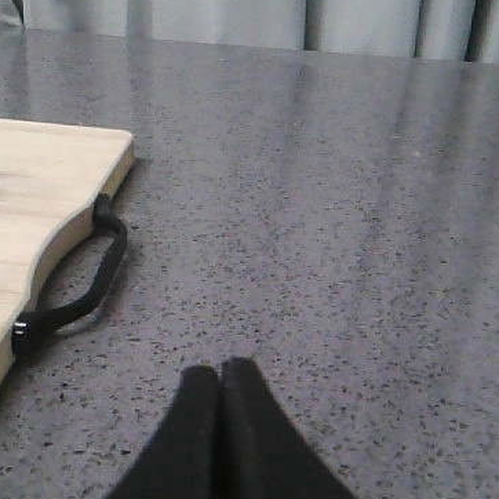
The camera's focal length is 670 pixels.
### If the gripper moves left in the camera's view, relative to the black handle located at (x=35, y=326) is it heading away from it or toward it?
toward it

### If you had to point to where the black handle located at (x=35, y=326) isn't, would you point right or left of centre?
right

